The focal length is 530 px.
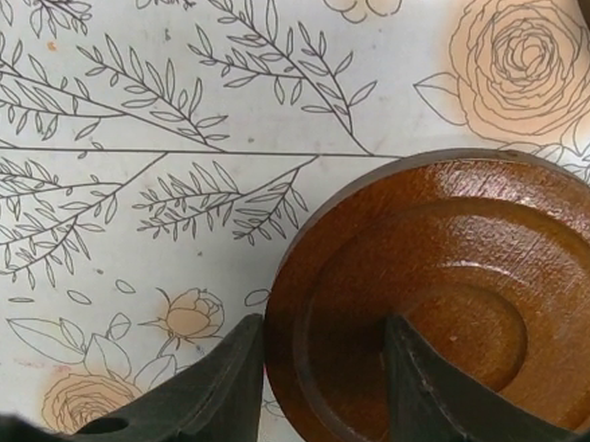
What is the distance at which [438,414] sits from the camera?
0.252 feet

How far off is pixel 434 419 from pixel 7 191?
0.438 feet

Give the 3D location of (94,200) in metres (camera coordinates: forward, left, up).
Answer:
(0.151, 0.055, 0.005)

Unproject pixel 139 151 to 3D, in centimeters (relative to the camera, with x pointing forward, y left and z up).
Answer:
(14.5, 4.1, 1.8)

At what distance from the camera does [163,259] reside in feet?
0.508

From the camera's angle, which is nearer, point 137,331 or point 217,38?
point 217,38

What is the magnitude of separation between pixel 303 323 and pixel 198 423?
0.077m

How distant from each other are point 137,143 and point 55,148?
23mm

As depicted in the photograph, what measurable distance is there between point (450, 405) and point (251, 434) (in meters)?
0.048

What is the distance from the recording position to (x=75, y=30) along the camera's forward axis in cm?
13.6

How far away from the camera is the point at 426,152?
0.441 ft

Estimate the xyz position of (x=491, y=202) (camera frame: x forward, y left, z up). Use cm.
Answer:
(13.1, -5.0, 0.5)

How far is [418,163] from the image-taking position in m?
0.130

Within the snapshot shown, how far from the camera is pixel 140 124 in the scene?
142mm

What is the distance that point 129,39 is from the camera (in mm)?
135

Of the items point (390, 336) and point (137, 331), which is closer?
point (390, 336)

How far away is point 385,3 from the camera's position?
12.5cm

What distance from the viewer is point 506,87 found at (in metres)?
0.127

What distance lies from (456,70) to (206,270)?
0.283 ft

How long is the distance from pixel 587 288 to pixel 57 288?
152 millimetres
